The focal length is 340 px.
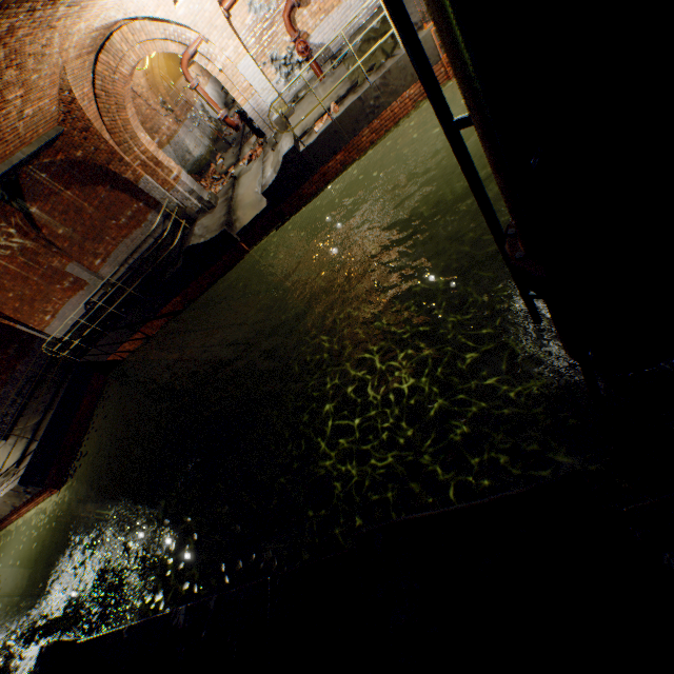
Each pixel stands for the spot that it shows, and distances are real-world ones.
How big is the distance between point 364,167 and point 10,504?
53.2 feet

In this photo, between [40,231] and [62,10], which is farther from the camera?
[40,231]

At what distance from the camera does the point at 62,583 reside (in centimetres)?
1550

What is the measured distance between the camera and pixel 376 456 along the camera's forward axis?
931 cm

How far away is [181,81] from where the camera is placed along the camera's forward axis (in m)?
18.0

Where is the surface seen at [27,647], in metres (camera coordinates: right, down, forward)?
(-13.56, 13.60, 14.78)

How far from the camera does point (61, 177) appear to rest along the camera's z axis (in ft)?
36.5

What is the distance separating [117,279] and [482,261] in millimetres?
14057

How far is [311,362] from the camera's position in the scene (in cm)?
1273

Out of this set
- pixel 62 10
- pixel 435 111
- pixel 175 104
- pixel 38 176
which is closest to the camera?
pixel 435 111

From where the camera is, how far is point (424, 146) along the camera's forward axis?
9.86 m

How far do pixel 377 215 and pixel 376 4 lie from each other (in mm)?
5411

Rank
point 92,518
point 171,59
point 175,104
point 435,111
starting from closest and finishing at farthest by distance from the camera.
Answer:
1. point 435,111
2. point 92,518
3. point 175,104
4. point 171,59

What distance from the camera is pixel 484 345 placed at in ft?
29.6

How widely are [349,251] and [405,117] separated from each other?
433 centimetres

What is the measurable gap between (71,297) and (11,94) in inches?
398

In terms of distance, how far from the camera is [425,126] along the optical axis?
9.48m

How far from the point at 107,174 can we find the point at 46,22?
6.61 metres

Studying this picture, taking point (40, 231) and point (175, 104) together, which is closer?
point (40, 231)

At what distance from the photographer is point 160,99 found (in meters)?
14.6

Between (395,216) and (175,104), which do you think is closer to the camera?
(395,216)

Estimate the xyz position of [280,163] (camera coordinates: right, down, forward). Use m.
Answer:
(-1.61, -4.96, 9.64)

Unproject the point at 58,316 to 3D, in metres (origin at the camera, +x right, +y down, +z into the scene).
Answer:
(-12.40, -0.91, 15.01)
